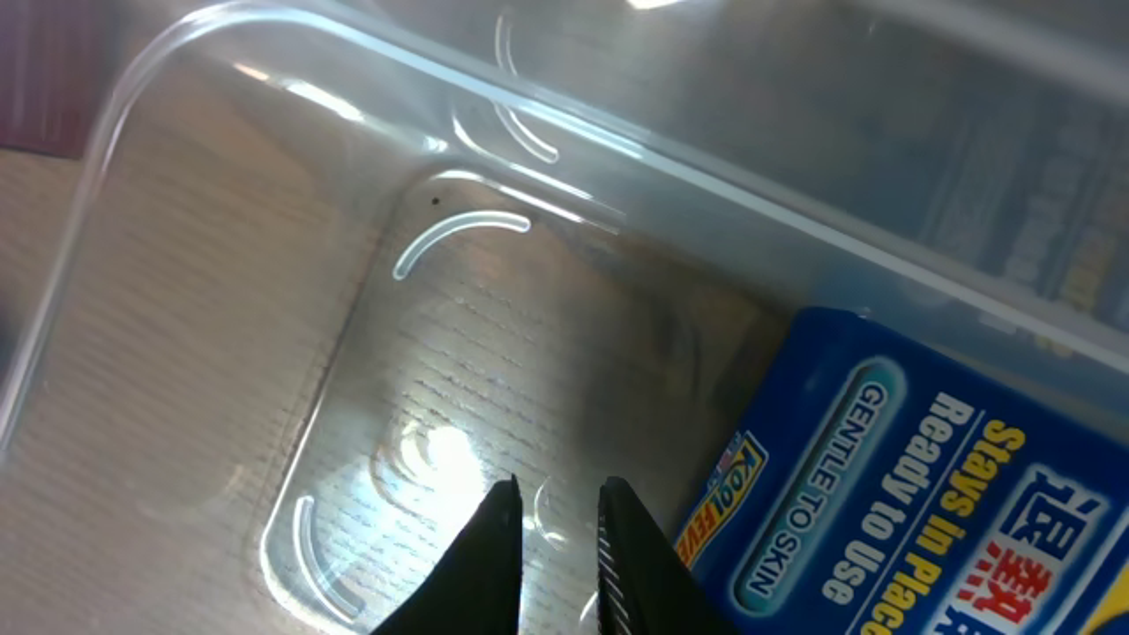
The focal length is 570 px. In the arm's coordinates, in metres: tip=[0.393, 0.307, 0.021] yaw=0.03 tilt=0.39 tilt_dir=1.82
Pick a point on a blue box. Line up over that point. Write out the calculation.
Blue box: pixel (918, 494)
Going straight down, the gripper lands at: (571, 469)
Gap right in the image ≈ 0.067 m
Gap up in the image ≈ 0.000 m
Image right, in the arm's axes = (cos(yaw), sin(yaw)) = (cos(0.03), sin(0.03)) = (1.000, 0.030)
Image up, in the arm's axes = (-sin(yaw), cos(yaw)) = (-0.030, 1.000)
Move = gap right * image right + gap up * image up = 0.067 * (1.000, 0.030) + 0.000 * (-0.030, 1.000) = (0.067, 0.002) m
Target = tip + move = (0.393, 0.307) + (0.067, 0.002) = (0.460, 0.309) m
Distance to move = sqrt(0.067^2 + 0.002^2) = 0.067 m
Lined up before moving (within 0.02 m)? 0.067 >= 0.02, so no
